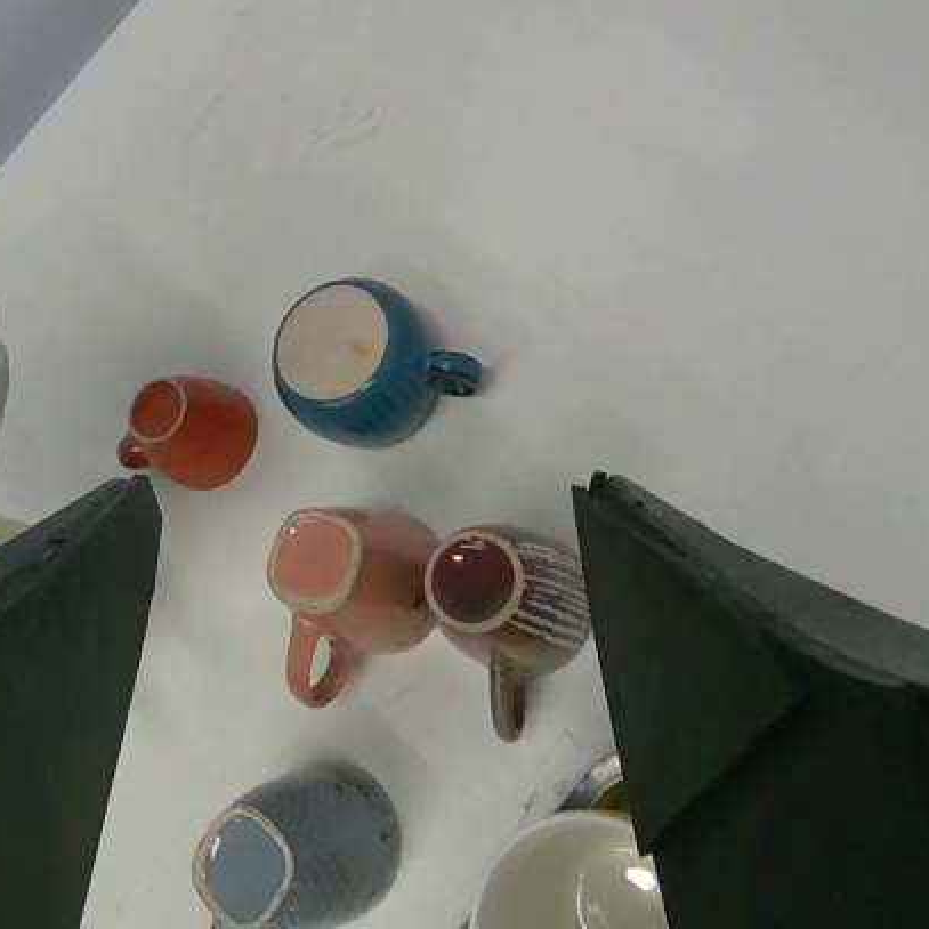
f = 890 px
compared to the white patterned mug at pixel (505, 592), the red mug at pixel (192, 425) is more to the left in this shot.
Considering only the image's vertical axis, the way the red mug at pixel (192, 425) lies from the white patterned mug at pixel (505, 592) is up.
